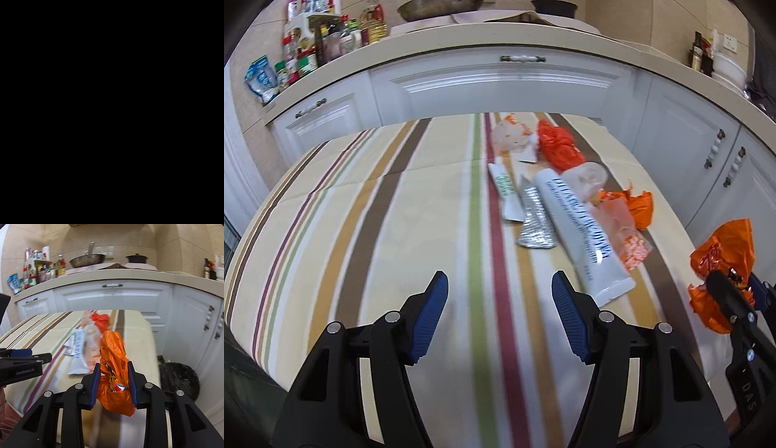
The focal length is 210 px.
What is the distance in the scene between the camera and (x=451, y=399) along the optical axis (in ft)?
0.336

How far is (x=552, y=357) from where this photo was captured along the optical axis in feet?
0.404

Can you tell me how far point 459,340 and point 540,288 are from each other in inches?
2.90

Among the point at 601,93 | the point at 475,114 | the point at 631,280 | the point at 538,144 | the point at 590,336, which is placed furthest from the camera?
the point at 601,93

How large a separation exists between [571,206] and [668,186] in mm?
591

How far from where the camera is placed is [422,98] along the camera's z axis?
1.515 ft

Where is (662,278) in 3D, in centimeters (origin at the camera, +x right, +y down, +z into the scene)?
(15.2, 5.3, 15.5)

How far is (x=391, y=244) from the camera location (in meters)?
0.190

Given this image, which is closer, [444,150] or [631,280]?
[631,280]

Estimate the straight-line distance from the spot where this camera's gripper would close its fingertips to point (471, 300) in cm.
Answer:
4.1

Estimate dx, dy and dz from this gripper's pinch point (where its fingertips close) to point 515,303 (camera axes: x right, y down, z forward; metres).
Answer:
(0.010, 0.026, 0.022)

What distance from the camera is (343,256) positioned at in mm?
178

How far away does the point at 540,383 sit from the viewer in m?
0.111

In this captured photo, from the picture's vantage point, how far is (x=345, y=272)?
16.6 cm

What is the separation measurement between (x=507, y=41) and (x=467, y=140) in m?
0.315

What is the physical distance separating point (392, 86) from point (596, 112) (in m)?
0.618

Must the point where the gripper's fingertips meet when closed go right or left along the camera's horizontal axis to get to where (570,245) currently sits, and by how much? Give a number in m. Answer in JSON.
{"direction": "right", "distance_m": 0.059}

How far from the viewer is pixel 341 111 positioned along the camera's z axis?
397 mm

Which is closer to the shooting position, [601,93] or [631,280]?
[631,280]

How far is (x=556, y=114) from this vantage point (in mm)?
424

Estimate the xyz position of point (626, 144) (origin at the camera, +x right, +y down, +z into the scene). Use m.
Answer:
(0.470, -0.297, 0.670)

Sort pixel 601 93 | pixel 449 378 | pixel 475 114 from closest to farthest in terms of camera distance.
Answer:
pixel 449 378
pixel 475 114
pixel 601 93

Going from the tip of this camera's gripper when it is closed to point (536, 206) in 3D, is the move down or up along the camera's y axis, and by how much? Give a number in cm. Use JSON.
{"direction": "up", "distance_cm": 4.9}

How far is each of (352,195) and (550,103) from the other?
55.5cm

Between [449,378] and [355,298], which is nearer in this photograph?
[449,378]

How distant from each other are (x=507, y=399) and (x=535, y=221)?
0.149 metres

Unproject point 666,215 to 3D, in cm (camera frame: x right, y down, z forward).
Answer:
(20.8, -0.9, 20.9)
